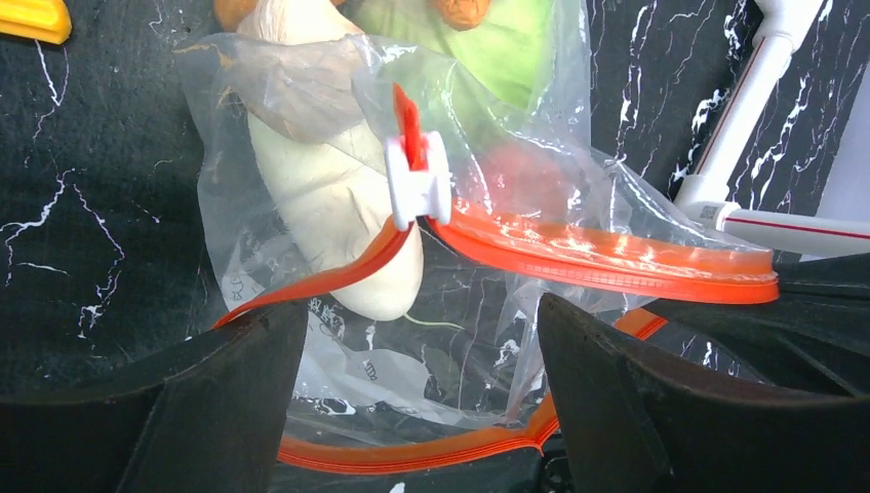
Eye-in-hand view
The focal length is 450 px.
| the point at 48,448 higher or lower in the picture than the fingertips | lower |
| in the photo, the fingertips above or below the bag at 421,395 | above |
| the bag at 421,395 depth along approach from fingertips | 3.1 centimetres |
